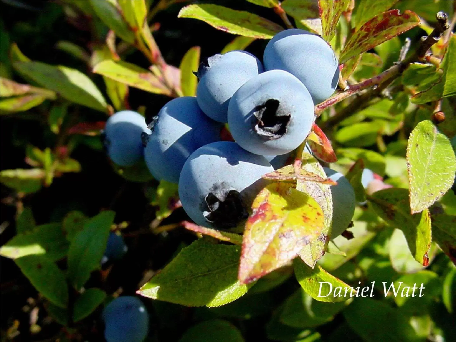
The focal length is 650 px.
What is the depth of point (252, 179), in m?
0.07
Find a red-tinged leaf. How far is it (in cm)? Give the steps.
Location: (325, 206)
Edges: (314, 157), (314, 266)
Size in the image = 266 - 157 = 109 px
Actual size ≈ 1.2 cm
Depth = focal length * actual size / size in the image = 650 * 1.2 / 109 = 7.2 cm
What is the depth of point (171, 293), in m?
0.08
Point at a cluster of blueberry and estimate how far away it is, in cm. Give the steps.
Location: (249, 118)
Edges: (154, 177), (336, 58)
Size in the image = sqrt((336 - 154)^2 + (177 - 58)^2) = 217 px
Actual size ≈ 2.4 cm
Depth = focal length * actual size / size in the image = 650 * 2.4 / 217 = 7.2 cm
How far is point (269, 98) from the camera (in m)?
0.07
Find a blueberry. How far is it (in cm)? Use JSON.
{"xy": [221, 184], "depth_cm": 6.8}
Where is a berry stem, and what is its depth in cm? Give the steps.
Location: (380, 77)
Edges: (320, 125), (448, 25)
Size in the image = sqrt((448 - 320)^2 + (125 - 25)^2) = 162 px
Actual size ≈ 2.0 cm
Depth = focal length * actual size / size in the image = 650 * 2.0 / 162 = 8.0 cm
